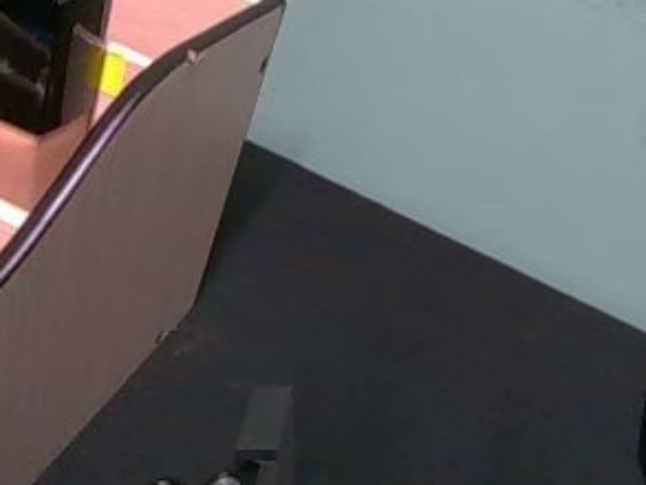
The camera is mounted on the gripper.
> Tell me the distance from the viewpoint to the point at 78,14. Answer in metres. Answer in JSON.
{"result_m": 0.227}
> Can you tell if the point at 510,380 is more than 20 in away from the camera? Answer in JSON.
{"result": false}
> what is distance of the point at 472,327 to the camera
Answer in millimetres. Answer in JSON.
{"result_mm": 403}
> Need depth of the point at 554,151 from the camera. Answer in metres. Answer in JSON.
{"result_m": 0.435}
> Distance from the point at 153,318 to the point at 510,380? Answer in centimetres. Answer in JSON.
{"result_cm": 15.7}
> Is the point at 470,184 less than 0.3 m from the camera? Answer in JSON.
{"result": false}
